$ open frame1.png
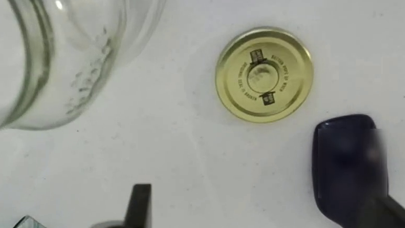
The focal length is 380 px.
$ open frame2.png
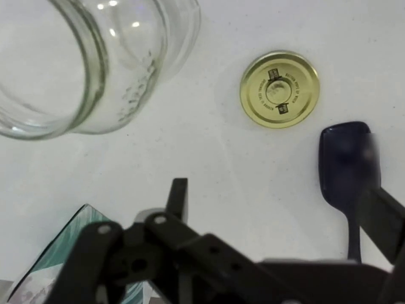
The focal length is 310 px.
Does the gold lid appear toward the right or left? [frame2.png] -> right
